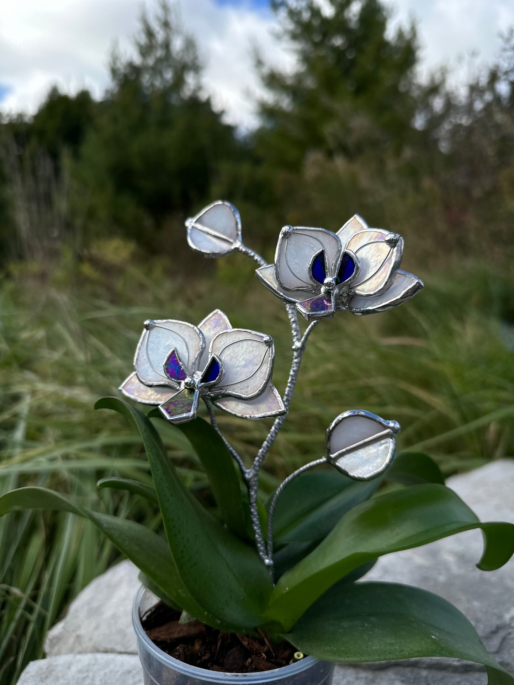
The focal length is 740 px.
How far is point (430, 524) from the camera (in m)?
0.421
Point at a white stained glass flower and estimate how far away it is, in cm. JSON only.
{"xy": [339, 271], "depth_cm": 42.6}
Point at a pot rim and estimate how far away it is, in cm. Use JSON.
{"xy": [205, 671], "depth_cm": 42.5}
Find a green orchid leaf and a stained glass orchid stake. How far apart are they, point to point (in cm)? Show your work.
Green orchid leaf: pixel (202, 539), depth: about 43.1 cm
Stained glass orchid stake: pixel (314, 296), depth: about 42.7 cm
Offset in the image plane: about 15.6 cm
Depth offset = 43.1 - 42.7 = 0.4 cm
Distance = sqrt(offset in the image plane^2 + depth offset^2) = sqrt(15.6^2 + 0.4^2) = 15.6 cm
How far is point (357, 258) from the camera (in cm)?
42.4
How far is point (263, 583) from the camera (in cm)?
46.2
